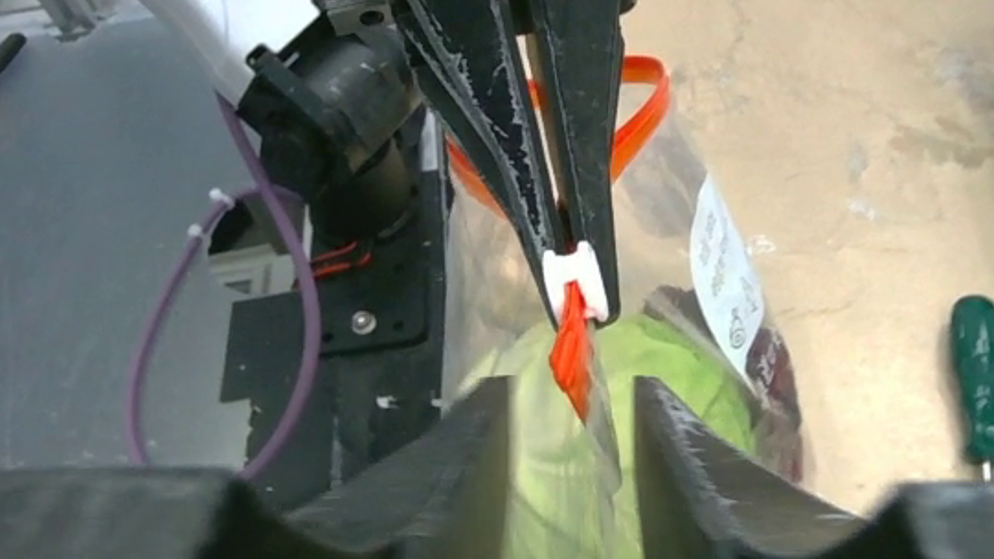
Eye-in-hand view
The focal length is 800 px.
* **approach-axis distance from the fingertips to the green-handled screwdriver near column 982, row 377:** 14 centimeters.
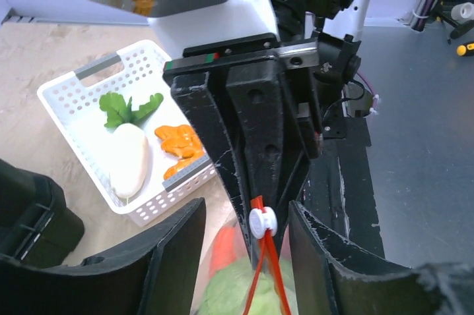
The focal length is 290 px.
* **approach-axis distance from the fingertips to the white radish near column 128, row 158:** 20 centimeters.
